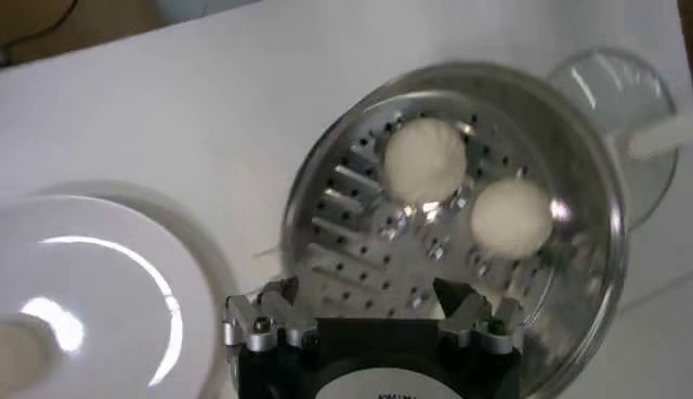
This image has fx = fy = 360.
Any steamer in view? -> Yes
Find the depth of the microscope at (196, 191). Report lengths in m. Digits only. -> No microscope visible
